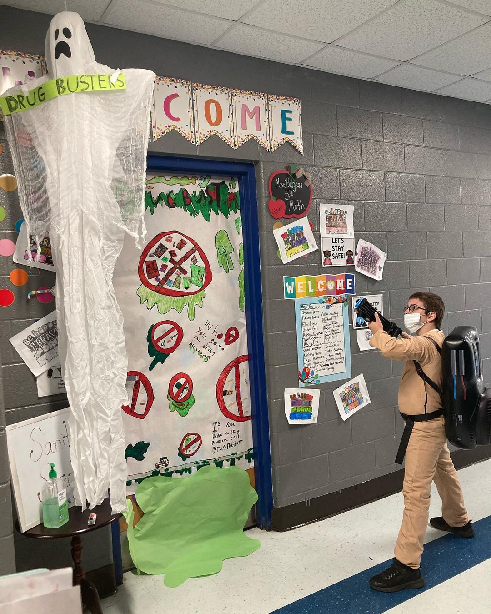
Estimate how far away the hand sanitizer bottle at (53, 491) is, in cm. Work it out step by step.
Endpoints: (52, 462), (56, 528)
True span ≈ 26.3 cm
Apparent span = √((56 − 52)² + (528 − 462)²) = 66 px
Focal length ≈ 510 px
Depth = focal length × true span ÷ apparent span = 510 × 26.3 ÷ 66 = 203.2 cm
